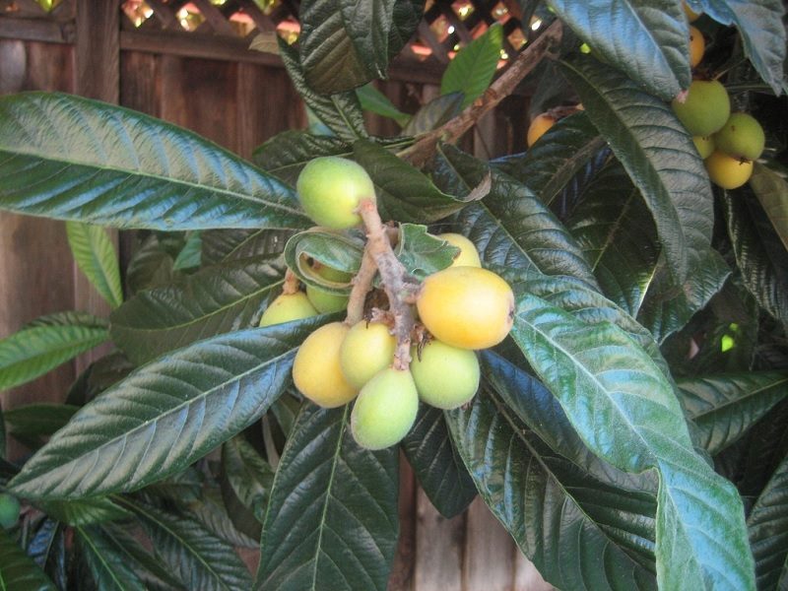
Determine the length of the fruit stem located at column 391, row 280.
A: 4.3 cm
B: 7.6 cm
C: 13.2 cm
B: 7.6 cm

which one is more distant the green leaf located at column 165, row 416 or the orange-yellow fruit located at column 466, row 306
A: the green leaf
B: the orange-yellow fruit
A: the green leaf

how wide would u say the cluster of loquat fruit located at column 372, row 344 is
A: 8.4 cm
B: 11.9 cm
B: 11.9 cm

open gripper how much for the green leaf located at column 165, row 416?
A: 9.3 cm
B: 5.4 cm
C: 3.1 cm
B: 5.4 cm

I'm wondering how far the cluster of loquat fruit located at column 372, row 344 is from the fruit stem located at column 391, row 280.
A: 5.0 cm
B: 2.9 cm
B: 2.9 cm

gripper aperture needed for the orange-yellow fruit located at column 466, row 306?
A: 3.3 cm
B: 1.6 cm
A: 3.3 cm

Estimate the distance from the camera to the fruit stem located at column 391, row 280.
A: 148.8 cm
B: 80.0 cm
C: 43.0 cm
C: 43.0 cm

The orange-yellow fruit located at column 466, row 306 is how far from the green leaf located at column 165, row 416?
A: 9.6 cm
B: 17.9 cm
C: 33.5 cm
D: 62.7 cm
B: 17.9 cm

